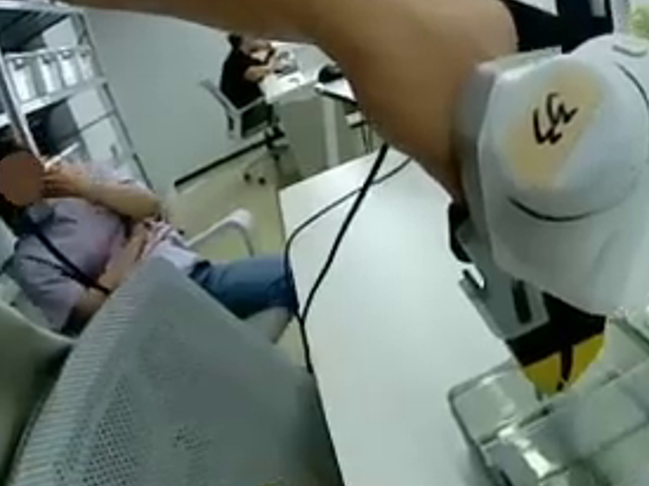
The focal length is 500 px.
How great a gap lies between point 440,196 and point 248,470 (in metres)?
0.427

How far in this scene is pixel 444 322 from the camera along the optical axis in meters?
0.397

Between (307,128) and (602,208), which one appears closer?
(602,208)

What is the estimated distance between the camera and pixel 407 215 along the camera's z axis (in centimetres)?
60.0

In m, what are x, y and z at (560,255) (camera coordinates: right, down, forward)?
(0.054, 0.003, 0.105)

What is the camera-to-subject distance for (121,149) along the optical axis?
389.0 cm

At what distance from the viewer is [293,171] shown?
359.8 centimetres

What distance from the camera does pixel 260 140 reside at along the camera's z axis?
4.315 meters

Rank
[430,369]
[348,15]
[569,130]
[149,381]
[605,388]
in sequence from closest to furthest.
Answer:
[569,130] < [348,15] < [605,388] < [149,381] < [430,369]

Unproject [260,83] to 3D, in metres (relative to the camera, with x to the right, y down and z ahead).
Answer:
(-0.484, -1.117, 3.395)

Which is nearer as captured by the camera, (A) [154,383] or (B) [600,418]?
(B) [600,418]

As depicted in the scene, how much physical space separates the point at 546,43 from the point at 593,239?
3.87 inches

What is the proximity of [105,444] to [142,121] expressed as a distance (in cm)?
432.9

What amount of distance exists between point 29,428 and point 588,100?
0.266 meters

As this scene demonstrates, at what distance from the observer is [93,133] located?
3.517 metres

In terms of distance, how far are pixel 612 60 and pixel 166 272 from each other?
0.322 m

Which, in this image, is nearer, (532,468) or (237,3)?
(237,3)

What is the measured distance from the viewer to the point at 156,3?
0.175 meters

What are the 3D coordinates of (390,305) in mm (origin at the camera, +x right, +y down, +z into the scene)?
(60, 57, 448)

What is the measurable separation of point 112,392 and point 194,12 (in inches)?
7.84

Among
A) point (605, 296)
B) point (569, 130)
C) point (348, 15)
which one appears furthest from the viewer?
point (348, 15)

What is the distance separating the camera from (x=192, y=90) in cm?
406.0

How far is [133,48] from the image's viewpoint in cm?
385.7
